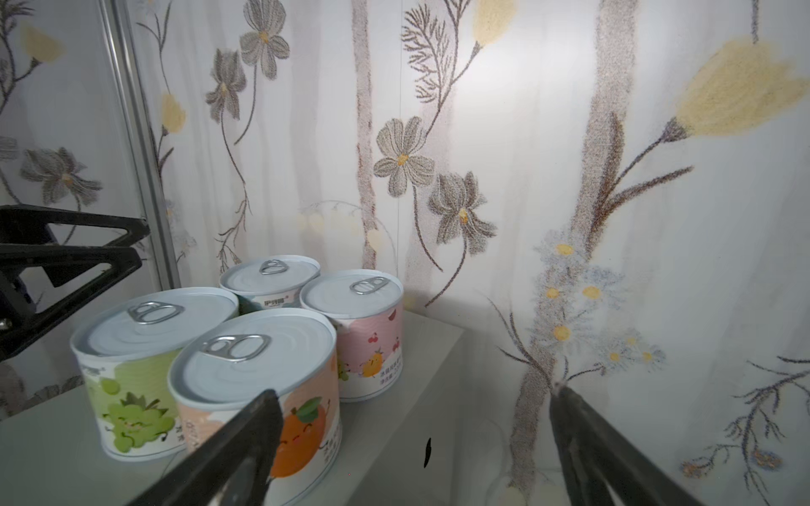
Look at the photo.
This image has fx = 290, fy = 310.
Does the end effector have to travel left to line up with the can seen at (358, 297)? Yes
Distance from the jaw tips to the can seen at (358, 297) along the approach axis? 0.106 metres
